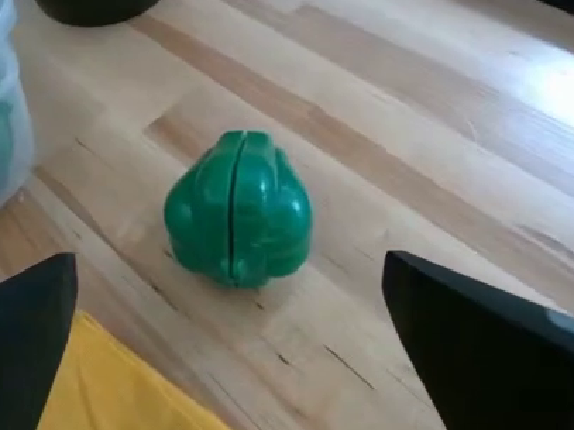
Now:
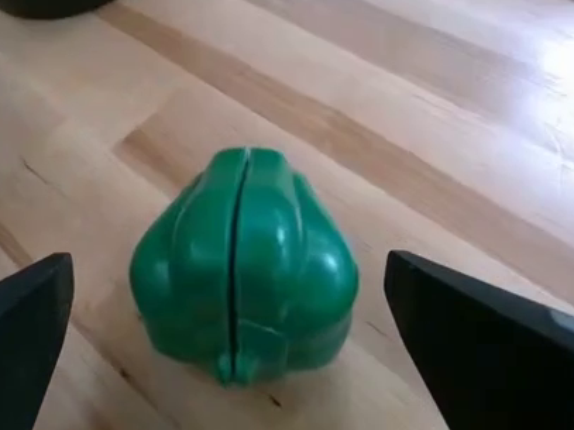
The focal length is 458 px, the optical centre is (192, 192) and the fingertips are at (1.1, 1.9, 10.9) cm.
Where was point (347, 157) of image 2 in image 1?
[319, 140]
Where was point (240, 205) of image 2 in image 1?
[237, 167]
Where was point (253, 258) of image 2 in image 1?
[245, 200]
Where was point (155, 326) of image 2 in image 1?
[180, 245]
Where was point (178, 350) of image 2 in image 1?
[194, 263]
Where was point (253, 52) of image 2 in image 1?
[252, 58]
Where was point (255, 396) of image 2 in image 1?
[246, 303]
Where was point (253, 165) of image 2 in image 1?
[247, 142]
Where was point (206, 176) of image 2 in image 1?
[215, 150]
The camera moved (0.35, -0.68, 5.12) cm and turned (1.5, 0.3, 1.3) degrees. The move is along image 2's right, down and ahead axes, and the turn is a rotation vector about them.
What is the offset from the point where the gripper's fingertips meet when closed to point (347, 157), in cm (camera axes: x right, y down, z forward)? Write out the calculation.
In image 1: (319, 140)
Lens distortion: small
Without the rotation = (319, 140) rotated by (-1.5, -0.3, -1.3) degrees = (315, 149)
Parallax in x = 315 - 347 = -32 px
Pixels from centre = 315 - 192 = 123 px
Depth = (focal length * move right - pixels from centre * move ahead) / parallax = (458 * 0.35 - 123 * 5.12) / (-32) = (160.3 - 629.76) / (-32) = -469.46 / (-32) = 14.7 cm
Right of the camera = (x - centre x) * depth / focal length = (347 - 192) * 14.7 / 458 = 5.0 cm
Down from the camera = (y - centre y) * depth / focal length = (157 - 192) * 14.7 / 458 = -1.1 cm
Offset = (right, down, depth) - fingertips = (5.0, -1.1, 14.7) - (1.1, 1.9, 10.9) = (3.9, -3.0, 3.8) cm
Between the fingers? no
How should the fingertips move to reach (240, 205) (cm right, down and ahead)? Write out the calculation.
In image 1: (237, 167)
Lens distortion: small
Without the rotation = (237, 167) rotated by (-1.5, -0.3, -1.3) degrees = (234, 178)
Parallax in y = 178 - 205 = -27 px
Pixels from centre = 178 - 192 = -14 px
Depth = (focal length * move down - pixels from centre * move ahead) / parallax = (458 * (-0.68) - (-14) * 5.12) / (-27) = (-311.44 - (-71.68)) / (-27) = -239.76 / (-27) = 8.9 cm
Right of the camera = (x - centre x) * depth / focal length = (240 - 192) * 8.9 / 458 = 0.9 cm
Down from the camera = (y - centre y) * depth / focal length = (205 - 192) * 8.9 / 458 = 0.3 cm
Offset = (right, down, depth) - fingertips = (0.9, 0.3, 8.9) - (1.1, 1.9, 10.9) = (-0.2, -1.6, -2.0) cm
Between the fingers? no
